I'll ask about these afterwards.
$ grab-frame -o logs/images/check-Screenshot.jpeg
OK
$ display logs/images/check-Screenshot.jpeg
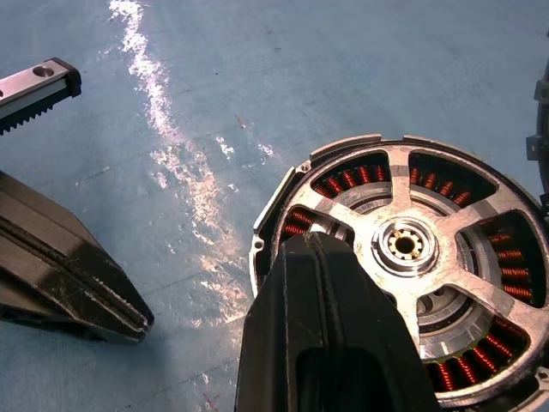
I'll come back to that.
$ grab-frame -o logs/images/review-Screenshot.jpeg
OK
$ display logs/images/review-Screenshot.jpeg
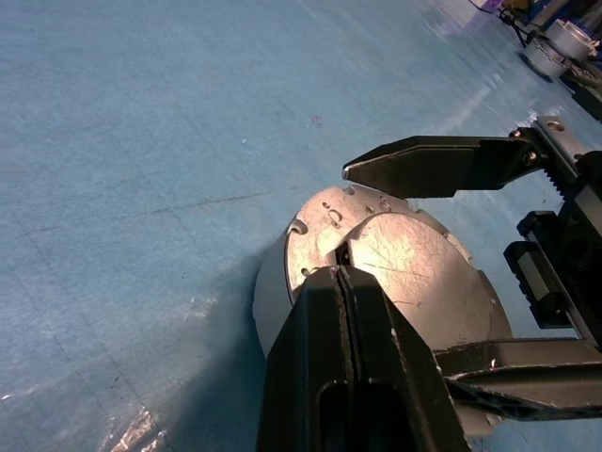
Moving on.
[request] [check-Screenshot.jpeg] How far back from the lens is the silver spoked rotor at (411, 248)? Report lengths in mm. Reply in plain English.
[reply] It's roughly 111mm from the lens.
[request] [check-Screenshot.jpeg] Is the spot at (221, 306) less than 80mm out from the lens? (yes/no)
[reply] no
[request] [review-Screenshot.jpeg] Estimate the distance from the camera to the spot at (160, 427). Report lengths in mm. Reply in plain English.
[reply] About 114mm from the camera.
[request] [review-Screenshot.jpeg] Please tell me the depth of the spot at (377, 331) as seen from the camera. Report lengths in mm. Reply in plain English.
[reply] Looks like 68mm.
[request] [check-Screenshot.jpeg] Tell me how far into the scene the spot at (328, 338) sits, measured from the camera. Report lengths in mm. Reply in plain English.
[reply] Looks like 60mm.
